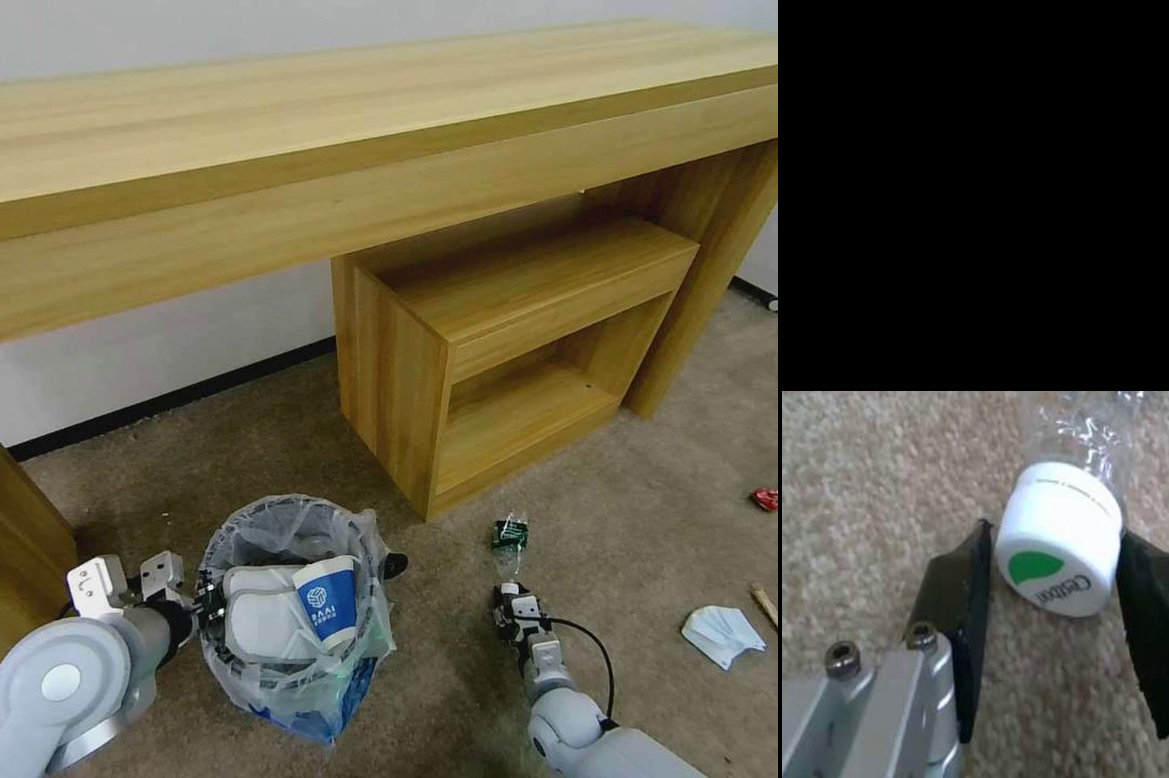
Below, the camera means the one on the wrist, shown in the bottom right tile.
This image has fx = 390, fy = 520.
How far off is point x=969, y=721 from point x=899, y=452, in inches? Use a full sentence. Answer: In the real scene, point x=899, y=452 and point x=969, y=721 are separated by 3.1 inches, point to point.
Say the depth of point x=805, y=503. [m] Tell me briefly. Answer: Point x=805, y=503 lies at roughly 0.127 meters from the camera.
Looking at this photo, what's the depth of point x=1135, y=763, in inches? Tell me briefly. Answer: The z-distance from the camera to point x=1135, y=763 is 3.9 inches.
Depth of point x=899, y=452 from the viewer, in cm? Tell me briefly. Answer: Point x=899, y=452 sits 13.8 centimeters from the camera.
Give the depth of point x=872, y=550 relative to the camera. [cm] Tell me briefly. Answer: Looking through the camera, point x=872, y=550 is about 12.1 centimeters away.
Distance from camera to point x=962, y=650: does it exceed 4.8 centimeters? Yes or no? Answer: yes
